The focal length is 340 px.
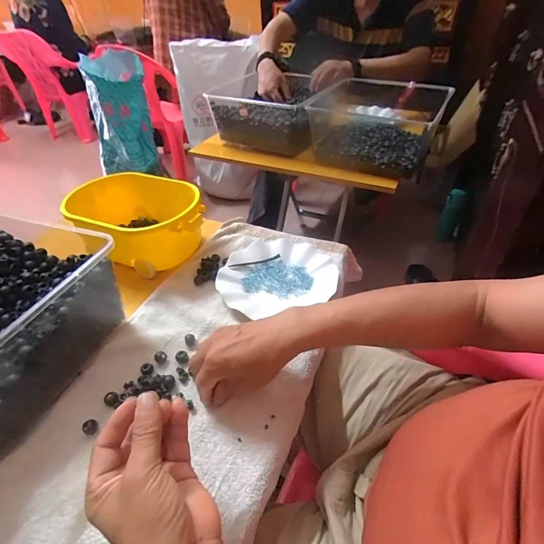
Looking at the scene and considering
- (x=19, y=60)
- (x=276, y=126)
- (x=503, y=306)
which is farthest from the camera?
(x=19, y=60)

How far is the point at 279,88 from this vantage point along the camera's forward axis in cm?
105.4

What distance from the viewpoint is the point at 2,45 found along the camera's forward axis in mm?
2074

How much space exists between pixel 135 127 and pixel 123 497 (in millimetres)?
1523

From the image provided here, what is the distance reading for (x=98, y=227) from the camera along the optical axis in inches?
20.61

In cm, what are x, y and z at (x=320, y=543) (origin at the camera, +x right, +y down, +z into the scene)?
(5.2, 29.2, 36.4)

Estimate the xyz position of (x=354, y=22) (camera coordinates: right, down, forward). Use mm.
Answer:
(305, -927, 1280)

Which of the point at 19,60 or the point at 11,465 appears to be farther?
the point at 19,60

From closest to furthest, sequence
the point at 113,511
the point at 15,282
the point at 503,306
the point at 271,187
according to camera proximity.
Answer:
the point at 113,511, the point at 503,306, the point at 15,282, the point at 271,187

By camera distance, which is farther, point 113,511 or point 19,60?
point 19,60

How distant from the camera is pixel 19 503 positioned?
33.9 cm

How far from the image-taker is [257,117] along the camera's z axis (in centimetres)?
95.6

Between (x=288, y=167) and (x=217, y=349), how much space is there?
68.1cm

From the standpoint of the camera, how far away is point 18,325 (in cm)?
32.9

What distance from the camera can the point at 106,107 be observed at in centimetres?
135.6

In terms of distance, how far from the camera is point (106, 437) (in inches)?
10.90

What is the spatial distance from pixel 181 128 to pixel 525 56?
143.3cm

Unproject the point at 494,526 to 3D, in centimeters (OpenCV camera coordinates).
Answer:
(14.8, 16.9, 22.4)

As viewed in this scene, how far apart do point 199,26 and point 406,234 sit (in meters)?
1.411

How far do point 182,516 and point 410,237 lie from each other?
4.636 ft

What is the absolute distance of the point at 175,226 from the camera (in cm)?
53.6

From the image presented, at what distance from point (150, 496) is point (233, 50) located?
158.1 centimetres
